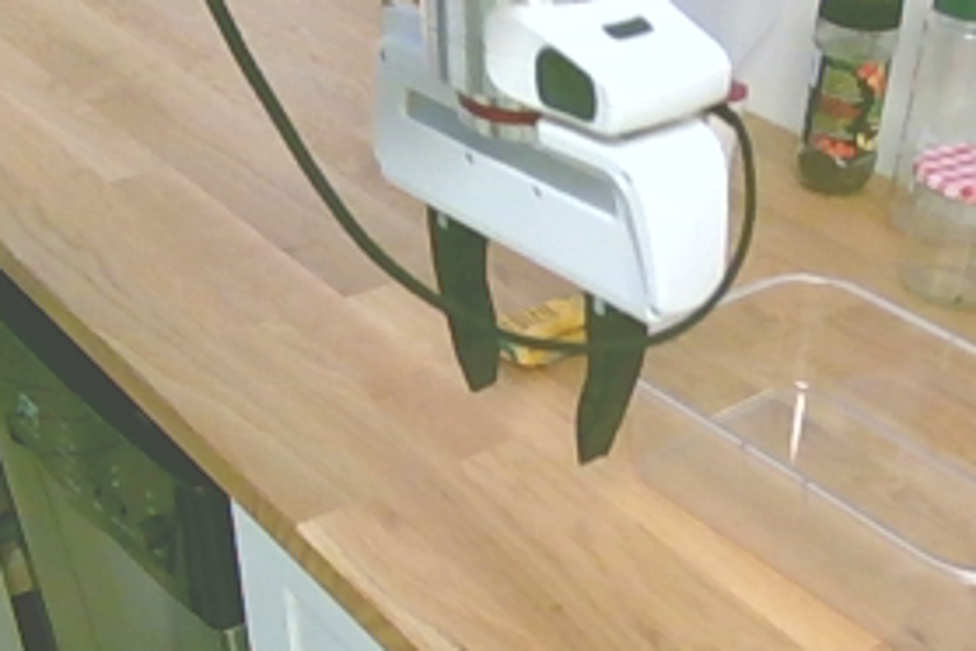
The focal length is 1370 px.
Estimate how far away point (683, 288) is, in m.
0.55
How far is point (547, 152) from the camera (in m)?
0.56
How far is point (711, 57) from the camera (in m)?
0.53
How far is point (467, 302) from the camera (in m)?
0.66
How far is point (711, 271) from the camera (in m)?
0.55
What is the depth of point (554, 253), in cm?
58.1
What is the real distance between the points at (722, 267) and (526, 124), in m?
0.10
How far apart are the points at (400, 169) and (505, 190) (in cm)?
7.8
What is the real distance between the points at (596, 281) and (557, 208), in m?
0.03
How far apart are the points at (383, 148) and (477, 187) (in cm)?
7.1
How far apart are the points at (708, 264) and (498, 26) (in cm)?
12.0
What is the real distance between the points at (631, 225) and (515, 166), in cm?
7.1
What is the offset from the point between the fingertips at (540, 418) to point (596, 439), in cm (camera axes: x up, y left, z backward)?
-1.3, -3.0, 4.1
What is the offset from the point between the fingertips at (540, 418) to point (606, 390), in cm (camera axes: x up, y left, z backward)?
0.8, -3.6, 6.0
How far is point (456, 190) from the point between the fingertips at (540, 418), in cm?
11.8
